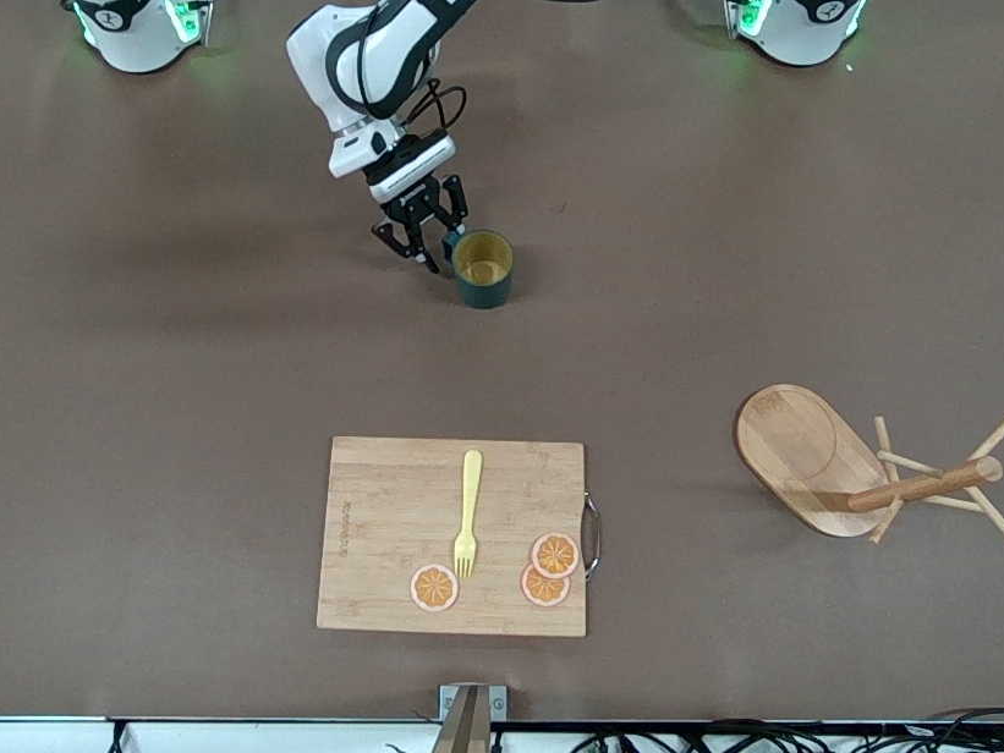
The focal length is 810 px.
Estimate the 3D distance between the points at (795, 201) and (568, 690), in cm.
75.1
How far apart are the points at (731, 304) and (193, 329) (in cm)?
76.0
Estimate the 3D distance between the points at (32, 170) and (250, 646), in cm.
78.3
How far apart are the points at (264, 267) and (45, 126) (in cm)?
43.3
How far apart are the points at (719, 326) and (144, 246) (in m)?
0.838
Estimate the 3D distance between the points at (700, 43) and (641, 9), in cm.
11.3
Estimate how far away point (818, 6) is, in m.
1.163
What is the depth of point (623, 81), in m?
1.278
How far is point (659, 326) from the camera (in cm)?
112.7
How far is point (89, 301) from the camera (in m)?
1.159
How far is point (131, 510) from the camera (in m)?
1.050
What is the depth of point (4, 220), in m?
1.202
